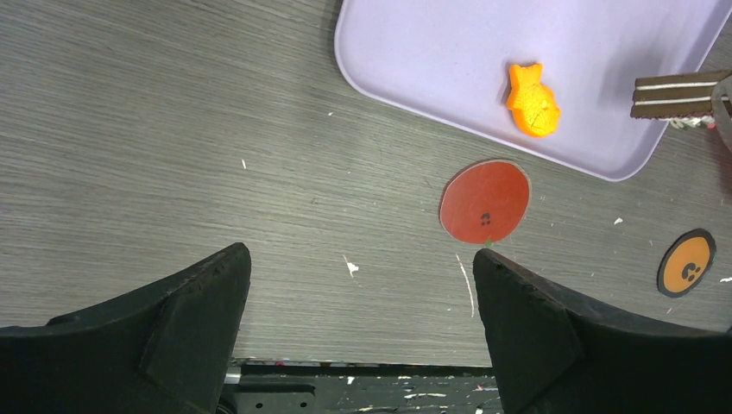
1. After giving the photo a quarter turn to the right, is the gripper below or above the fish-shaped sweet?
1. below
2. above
2
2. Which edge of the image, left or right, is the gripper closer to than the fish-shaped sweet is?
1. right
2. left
2
